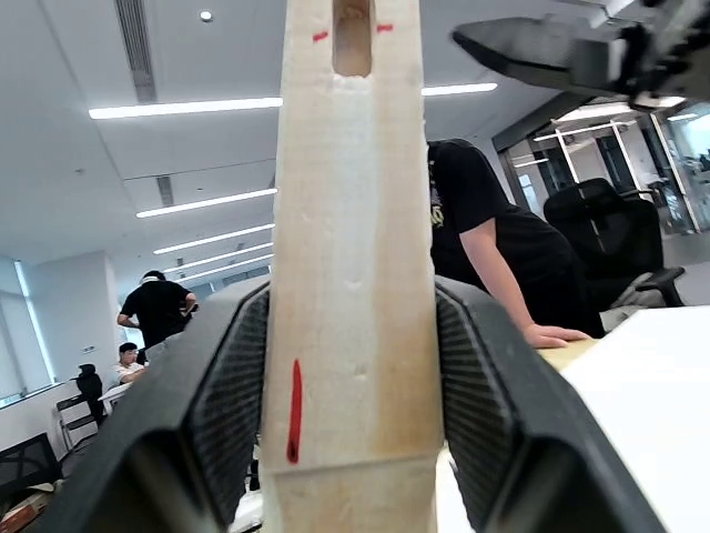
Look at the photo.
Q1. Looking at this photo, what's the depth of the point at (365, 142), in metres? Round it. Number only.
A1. 0.09

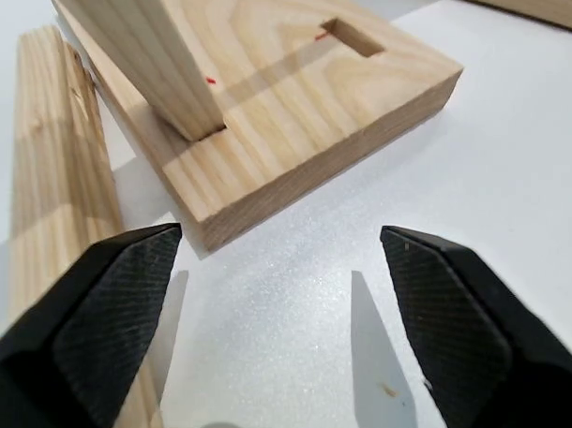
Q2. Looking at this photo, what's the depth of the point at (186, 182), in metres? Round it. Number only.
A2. 0.12

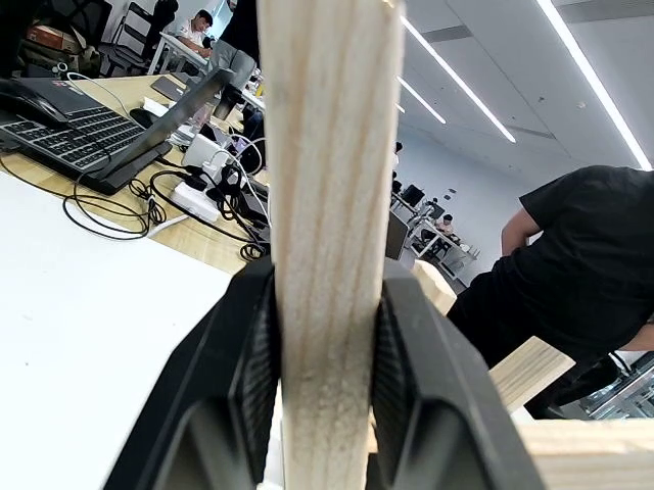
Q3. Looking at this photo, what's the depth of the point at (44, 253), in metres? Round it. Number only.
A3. 0.33

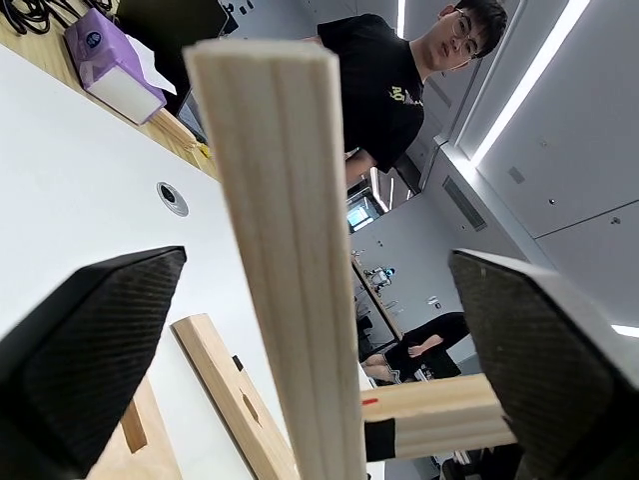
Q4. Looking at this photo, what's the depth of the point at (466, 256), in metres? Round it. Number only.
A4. 0.08

